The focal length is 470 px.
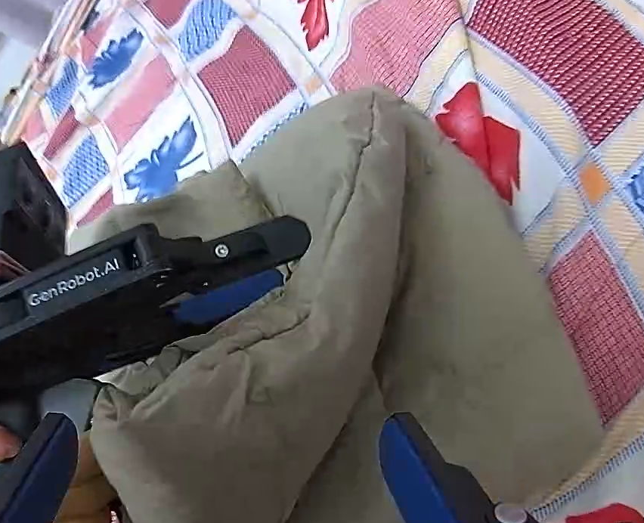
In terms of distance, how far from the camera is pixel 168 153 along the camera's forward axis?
50.4 centimetres

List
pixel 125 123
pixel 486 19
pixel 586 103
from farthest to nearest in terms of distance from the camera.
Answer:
pixel 125 123 > pixel 486 19 > pixel 586 103

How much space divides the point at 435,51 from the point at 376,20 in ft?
0.241

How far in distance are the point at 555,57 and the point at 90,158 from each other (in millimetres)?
614

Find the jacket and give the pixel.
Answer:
(314, 325)

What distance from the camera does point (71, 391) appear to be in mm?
151

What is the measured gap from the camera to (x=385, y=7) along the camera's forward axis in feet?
1.100

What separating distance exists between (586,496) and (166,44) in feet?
2.167

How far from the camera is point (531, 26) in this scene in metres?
0.250

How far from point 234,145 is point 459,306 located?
29.7 centimetres

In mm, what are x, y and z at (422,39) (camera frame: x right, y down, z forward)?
(78, -158, 304)

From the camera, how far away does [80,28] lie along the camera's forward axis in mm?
766

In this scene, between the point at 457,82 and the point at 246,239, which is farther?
the point at 457,82

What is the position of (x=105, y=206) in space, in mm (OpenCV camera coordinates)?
(-283, -77, 568)

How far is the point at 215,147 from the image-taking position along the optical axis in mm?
452

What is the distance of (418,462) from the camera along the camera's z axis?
0.091 metres

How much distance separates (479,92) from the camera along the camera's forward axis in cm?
26.9
